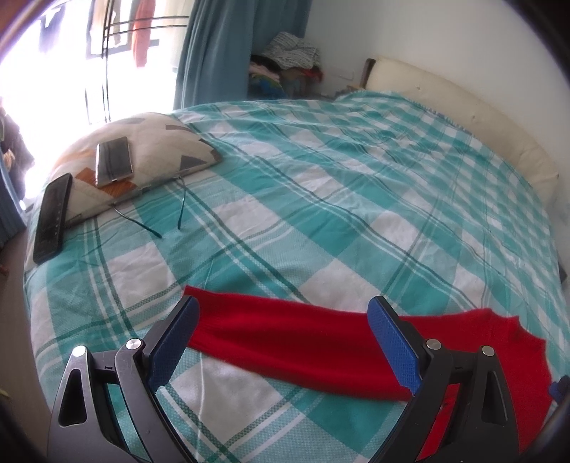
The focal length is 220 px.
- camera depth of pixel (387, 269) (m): 0.279
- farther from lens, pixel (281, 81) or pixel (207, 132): pixel (281, 81)
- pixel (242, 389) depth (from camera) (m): 0.159
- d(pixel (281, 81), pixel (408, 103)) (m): 1.111
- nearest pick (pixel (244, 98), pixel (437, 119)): pixel (437, 119)
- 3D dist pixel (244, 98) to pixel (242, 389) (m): 1.827
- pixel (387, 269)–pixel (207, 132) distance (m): 0.562
